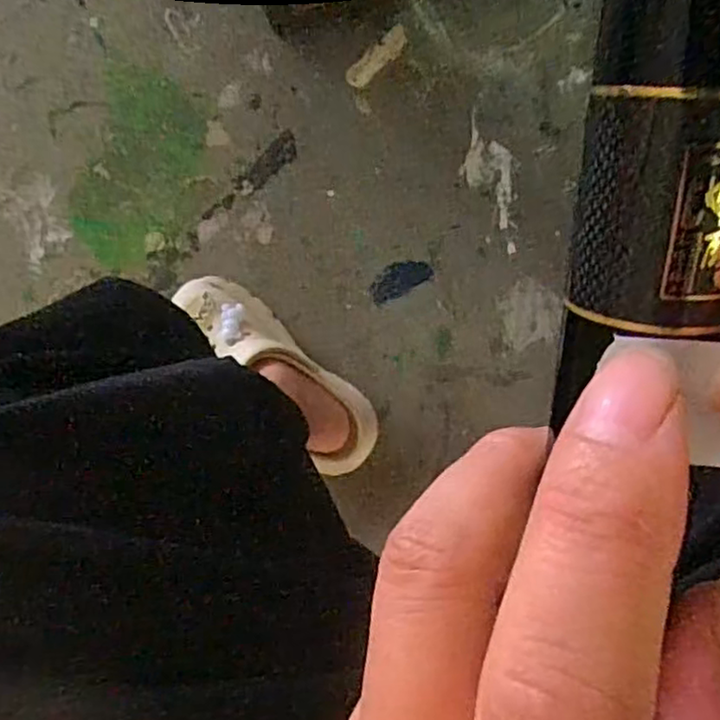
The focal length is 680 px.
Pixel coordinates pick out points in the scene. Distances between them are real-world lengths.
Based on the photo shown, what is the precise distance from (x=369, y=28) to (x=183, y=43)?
210 mm

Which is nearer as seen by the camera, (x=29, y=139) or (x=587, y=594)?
(x=587, y=594)

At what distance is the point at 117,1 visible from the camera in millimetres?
783

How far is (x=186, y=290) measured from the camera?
70.9cm

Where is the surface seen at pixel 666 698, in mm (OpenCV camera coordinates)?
(51, 56, 113)

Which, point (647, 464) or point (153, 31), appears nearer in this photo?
point (647, 464)

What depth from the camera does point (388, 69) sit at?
0.758m

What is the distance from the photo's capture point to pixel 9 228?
786mm

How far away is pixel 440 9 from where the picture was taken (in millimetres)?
754

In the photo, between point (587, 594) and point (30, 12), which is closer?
point (587, 594)

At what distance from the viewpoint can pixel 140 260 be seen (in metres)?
0.772

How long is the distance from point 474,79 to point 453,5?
8.7 centimetres

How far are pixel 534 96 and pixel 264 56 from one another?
0.987 feet

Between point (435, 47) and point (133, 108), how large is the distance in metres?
0.350

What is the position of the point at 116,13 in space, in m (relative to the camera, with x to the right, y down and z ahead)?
(-0.280, -0.398, 0.785)

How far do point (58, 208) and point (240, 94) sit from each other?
0.248 meters

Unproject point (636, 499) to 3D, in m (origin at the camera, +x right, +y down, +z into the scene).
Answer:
(0.032, 0.016, 0.078)

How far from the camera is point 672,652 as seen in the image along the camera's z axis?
4.50 inches

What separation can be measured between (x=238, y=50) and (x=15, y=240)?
13.13 inches

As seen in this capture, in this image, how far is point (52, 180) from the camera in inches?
31.12

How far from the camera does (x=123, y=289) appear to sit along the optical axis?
0.532 m
